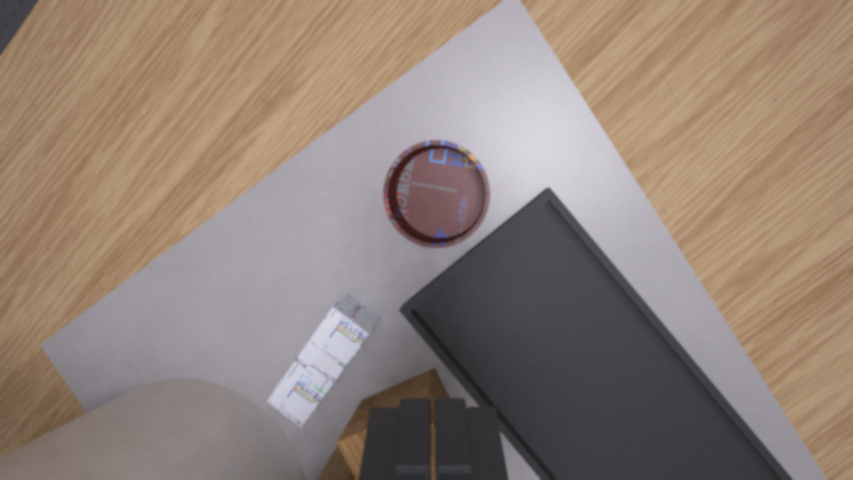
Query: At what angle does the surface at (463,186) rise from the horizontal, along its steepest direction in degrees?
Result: 0°.
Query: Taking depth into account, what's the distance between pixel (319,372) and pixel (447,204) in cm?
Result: 13.2 cm.
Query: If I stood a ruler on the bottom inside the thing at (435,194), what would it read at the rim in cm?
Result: 2.5 cm.
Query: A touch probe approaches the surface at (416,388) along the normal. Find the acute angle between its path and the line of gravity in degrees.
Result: 90°.
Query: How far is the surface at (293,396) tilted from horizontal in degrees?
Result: 0°.
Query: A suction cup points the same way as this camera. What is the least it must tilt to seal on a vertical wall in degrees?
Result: 79°.
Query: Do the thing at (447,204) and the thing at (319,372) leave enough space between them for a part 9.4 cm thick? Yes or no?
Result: No.
